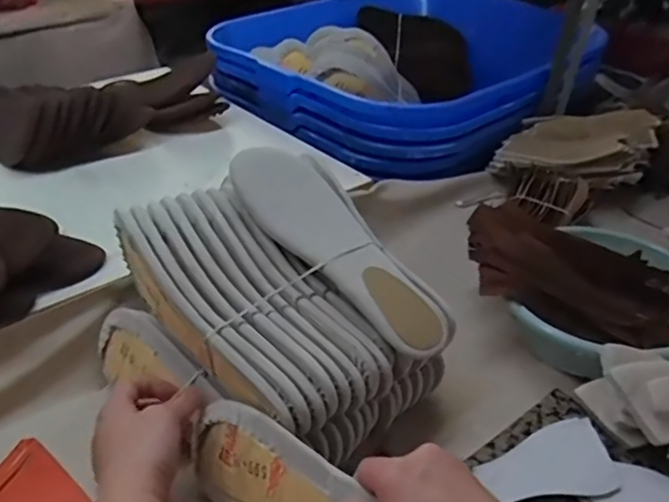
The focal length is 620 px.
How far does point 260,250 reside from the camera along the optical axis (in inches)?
20.35

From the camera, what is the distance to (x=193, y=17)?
1745mm

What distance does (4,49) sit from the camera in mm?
1556

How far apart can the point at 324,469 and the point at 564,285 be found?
323 millimetres

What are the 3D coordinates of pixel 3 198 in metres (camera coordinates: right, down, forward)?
(-0.361, -0.056, 0.702)

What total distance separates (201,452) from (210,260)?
153 millimetres

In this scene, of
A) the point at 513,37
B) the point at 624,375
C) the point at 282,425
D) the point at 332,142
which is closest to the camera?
the point at 282,425

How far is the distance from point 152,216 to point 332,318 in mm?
166

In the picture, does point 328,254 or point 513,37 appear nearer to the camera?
point 328,254

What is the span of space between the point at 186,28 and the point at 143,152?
1.04 metres

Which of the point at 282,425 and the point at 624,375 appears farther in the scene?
the point at 624,375

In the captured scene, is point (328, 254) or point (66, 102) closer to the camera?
point (328, 254)

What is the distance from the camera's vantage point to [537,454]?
0.49 metres

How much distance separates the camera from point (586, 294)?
59.9cm

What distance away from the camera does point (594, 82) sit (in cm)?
119.8

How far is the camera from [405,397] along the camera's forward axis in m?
0.54

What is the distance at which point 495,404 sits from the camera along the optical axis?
57.8cm

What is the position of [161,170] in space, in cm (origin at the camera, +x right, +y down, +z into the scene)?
(-21.0, -9.7, 77.7)

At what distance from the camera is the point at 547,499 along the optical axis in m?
0.47

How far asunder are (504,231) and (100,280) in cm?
39.1

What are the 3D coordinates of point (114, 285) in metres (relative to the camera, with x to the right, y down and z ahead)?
(-0.206, 0.034, 0.591)

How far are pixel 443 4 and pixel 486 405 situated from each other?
92.0 cm

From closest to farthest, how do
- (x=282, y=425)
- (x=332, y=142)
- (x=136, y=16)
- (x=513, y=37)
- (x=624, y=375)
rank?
(x=282, y=425) < (x=624, y=375) < (x=332, y=142) < (x=513, y=37) < (x=136, y=16)
